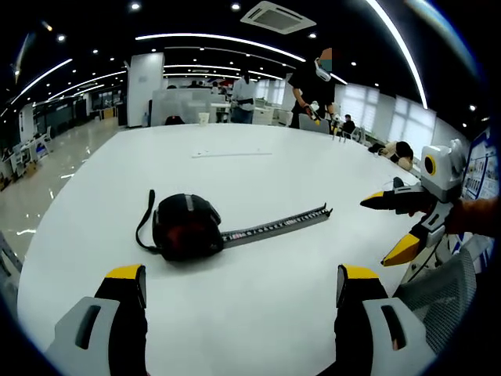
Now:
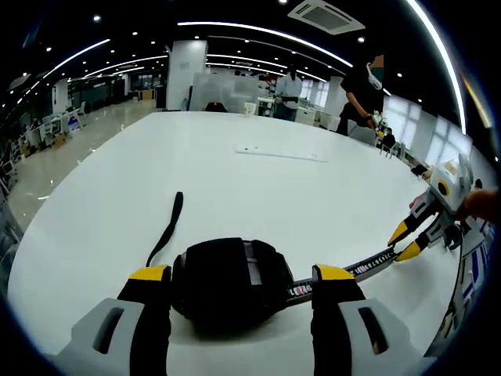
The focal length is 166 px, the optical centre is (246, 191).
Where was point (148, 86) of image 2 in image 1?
[108, 104]
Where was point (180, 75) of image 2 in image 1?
[139, 90]
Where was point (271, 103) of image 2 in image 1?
[228, 108]
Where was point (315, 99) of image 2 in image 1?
[272, 97]
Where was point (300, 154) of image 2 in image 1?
[246, 151]
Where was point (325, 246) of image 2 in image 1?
[260, 211]
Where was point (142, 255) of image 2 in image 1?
[132, 232]
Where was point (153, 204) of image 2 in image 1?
[134, 200]
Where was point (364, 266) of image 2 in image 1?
[293, 220]
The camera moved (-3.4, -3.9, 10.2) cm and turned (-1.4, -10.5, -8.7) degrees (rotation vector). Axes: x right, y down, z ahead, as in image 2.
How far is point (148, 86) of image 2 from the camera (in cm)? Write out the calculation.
Match in image 1: (108, 104)
Lens distortion: too large to triangulate
Depth ≈ 388.4 cm
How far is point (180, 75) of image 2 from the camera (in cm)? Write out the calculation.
Match in image 1: (139, 90)
Lens distortion: too large to triangulate
Depth ≈ 377.7 cm
